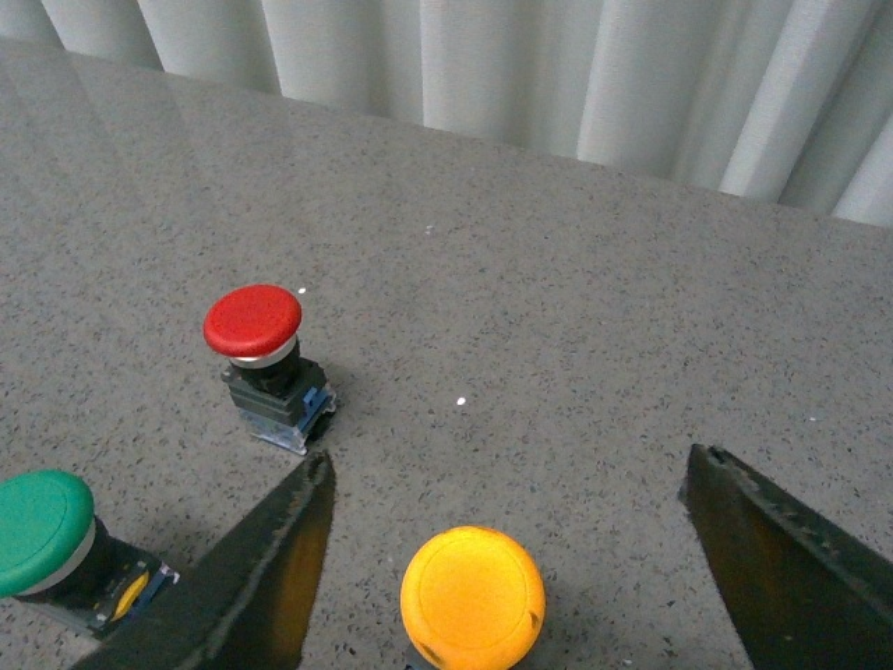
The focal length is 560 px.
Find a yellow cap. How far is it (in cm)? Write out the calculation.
Position in the image: (472, 599)
Edges: (401, 598), (546, 598)
Apparent size = 546 - 401 = 145 px
Actual size ≈ 3.8 cm
Distance from the camera = focal length × actual size / apparent size = 560 × 3.8 / 145 = 14.7 cm
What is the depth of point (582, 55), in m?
0.434
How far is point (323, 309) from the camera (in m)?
0.335
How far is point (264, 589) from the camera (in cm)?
7.1
